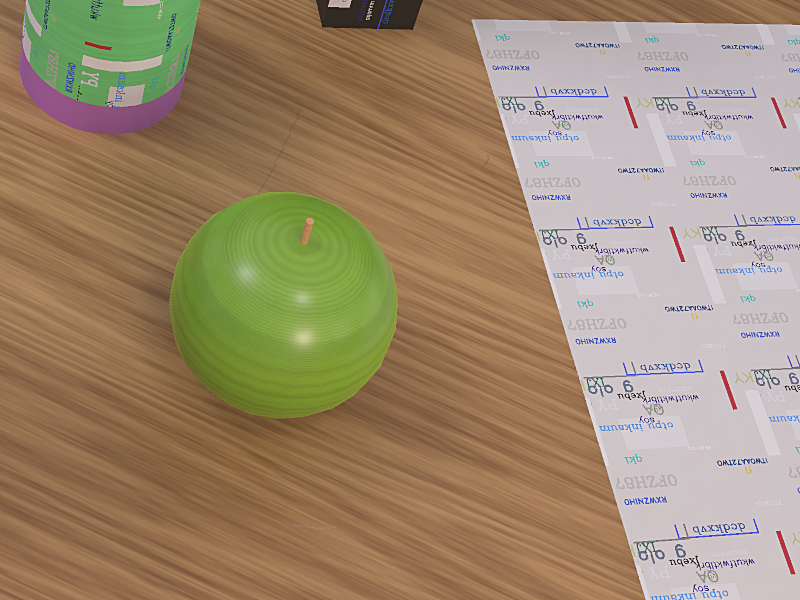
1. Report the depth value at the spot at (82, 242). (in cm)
64.6 centimeters
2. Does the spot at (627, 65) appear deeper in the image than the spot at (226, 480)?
yep
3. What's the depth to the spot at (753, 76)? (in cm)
77.4 centimeters
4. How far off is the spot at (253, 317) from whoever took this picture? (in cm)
57.2 centimeters
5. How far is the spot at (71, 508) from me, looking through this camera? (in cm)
58.4 centimeters
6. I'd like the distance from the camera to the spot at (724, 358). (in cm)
68.1 centimeters
